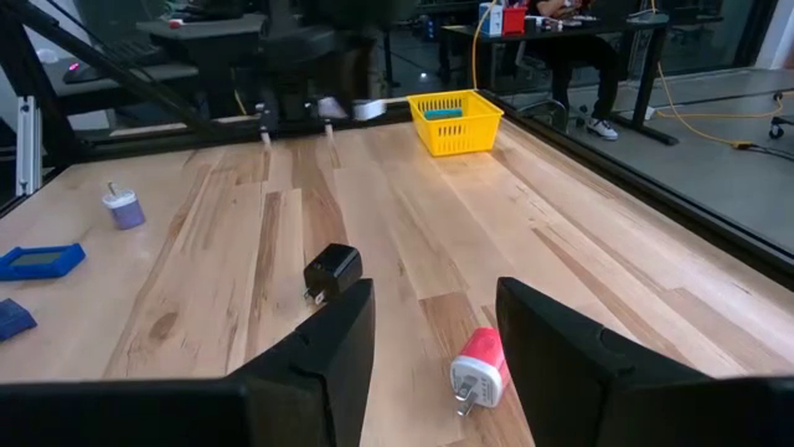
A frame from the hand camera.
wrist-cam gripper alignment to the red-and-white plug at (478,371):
3.1 cm right; 9.8 cm down.
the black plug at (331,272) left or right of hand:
Left.
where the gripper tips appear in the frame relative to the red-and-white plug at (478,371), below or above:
Above.
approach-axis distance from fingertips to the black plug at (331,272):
18.0 cm.
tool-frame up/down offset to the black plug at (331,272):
8.7 cm down.
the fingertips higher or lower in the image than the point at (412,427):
Higher.
